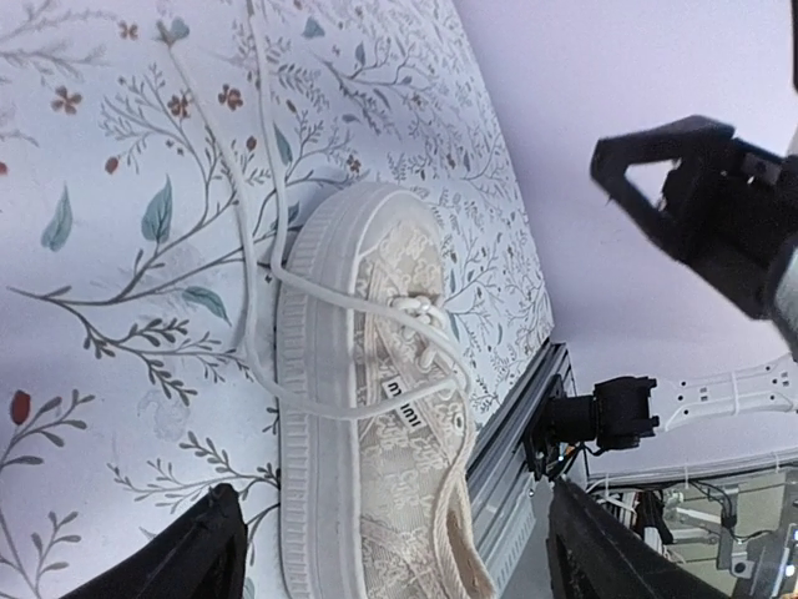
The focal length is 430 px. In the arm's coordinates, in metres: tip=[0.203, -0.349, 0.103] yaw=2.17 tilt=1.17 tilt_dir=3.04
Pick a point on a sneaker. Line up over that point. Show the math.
Sneaker: pixel (375, 511)
Spot straight below the gripper: (185, 469)
Error right in the image ≈ 0.057 m
Error up in the image ≈ -0.015 m
Image right, in the arm's axes = (cos(yaw), sin(yaw)) = (cos(2.17), sin(2.17)) = (-0.564, 0.826)
Image up, in the arm's axes = (-sin(yaw), cos(yaw)) = (-0.826, -0.564)
Move = error right · image right + error up · image up = 0.057 · (-0.564, 0.826) + (-0.015) · (-0.826, -0.564) = (-0.020, 0.056) m
Goal = tip + move = (0.203, -0.349) + (-0.020, 0.056) = (0.183, -0.293) m
Length of the move = √((-0.020)² + 0.056²) = 0.059 m
Lined up already (within 0.02 m)? 0.059 ≥ 0.02, so no
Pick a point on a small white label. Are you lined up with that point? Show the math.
Small white label: pixel (394, 386)
Spot straight below the gripper: (185, 469)
Error right in the image ≈ 0.064 m
Error up in the image ≈ 0.039 m
Image right, in the arm's axes = (cos(yaw), sin(yaw)) = (cos(2.17), sin(2.17)) = (-0.564, 0.826)
Image up, in the arm's axes = (-sin(yaw), cos(yaw)) = (-0.826, -0.564)
Move = error right · image right + error up · image up = 0.064 · (-0.564, 0.826) + 0.039 · (-0.826, -0.564) = (-0.068, 0.031) m
Goal = tip + move = (0.203, -0.349) + (-0.068, 0.031) = (0.135, -0.318) m
Length of the move = √((-0.068)² + 0.031²) = 0.075 m
Lined up (within 0.02 m)? 0.075 ≥ 0.02, so no
